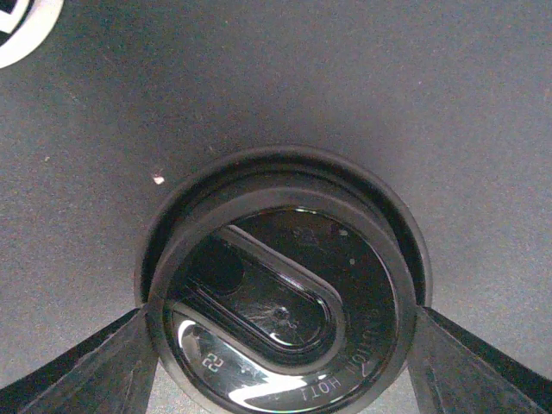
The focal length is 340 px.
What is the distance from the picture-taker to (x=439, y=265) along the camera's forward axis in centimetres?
10.8

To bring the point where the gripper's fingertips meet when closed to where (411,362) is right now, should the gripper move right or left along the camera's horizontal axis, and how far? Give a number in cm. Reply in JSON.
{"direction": "right", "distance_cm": 3.4}

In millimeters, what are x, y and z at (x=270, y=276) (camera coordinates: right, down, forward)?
(-1, 17, 85)

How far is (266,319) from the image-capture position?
0.087 metres

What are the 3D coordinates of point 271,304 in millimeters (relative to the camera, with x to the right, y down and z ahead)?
(0, 25, 87)

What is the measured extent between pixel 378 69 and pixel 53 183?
105 mm

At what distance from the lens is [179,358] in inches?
3.48

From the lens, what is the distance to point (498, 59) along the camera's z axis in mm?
95

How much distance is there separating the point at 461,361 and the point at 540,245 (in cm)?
6.5

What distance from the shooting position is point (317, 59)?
0.096 meters

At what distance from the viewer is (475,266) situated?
0.108m

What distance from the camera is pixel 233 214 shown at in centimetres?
8.1

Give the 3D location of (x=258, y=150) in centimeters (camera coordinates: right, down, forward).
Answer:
(-0.4, -1.7, 10.0)

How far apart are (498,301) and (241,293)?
0.086 meters

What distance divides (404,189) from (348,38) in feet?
0.154

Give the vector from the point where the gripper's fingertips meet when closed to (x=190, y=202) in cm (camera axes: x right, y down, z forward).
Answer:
(-2.7, -3.5, 0.4)

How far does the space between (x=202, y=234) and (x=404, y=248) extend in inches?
2.36

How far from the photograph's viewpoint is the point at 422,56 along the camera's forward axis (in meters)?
0.096

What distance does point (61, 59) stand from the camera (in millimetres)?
98

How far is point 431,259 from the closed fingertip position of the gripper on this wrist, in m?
0.052

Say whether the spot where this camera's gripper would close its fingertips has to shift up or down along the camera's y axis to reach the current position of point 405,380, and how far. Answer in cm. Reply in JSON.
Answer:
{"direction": "down", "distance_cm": 2.7}

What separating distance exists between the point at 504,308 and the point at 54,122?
155 mm
